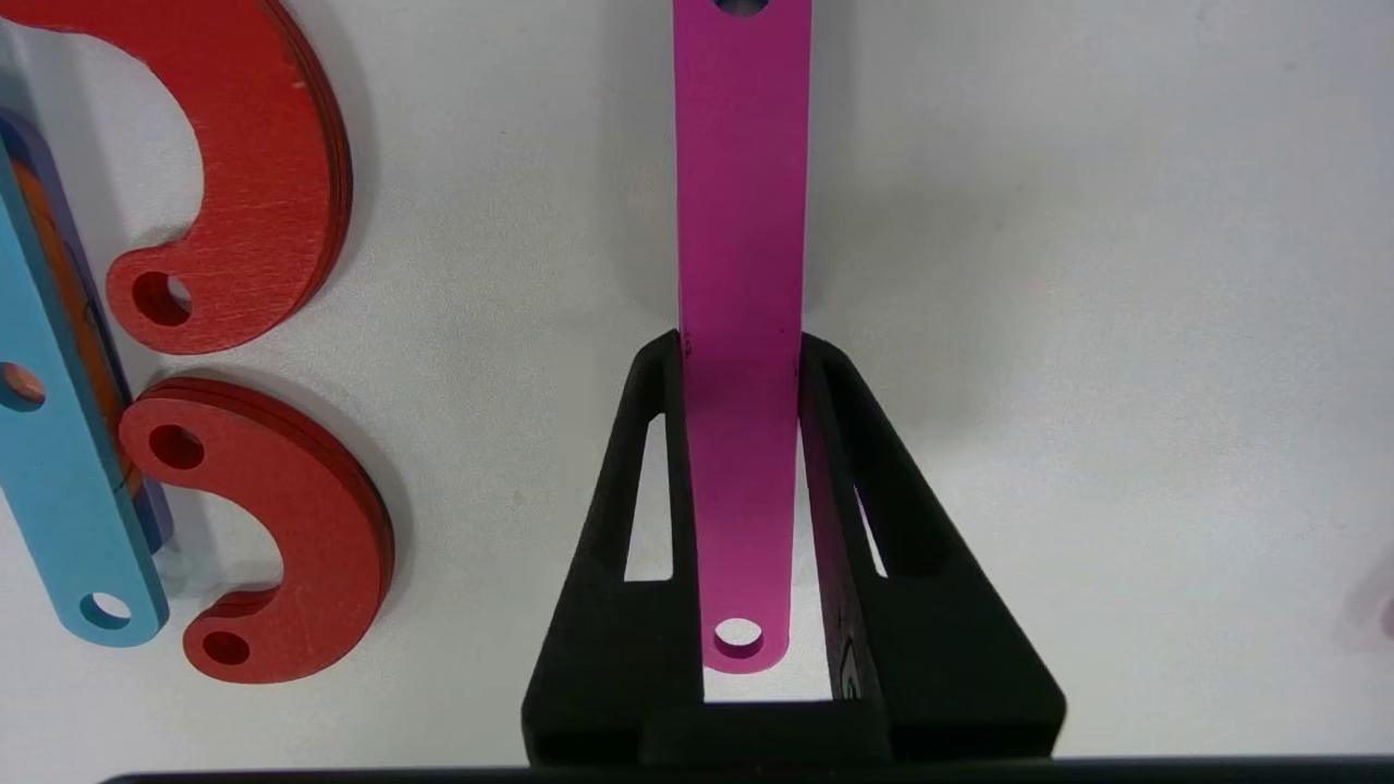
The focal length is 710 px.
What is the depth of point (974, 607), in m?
0.074
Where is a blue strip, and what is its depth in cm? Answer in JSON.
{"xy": [54, 468], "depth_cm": 12.8}
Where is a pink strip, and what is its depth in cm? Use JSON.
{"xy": [741, 218], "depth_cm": 10.3}
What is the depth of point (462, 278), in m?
0.126
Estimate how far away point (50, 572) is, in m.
0.138
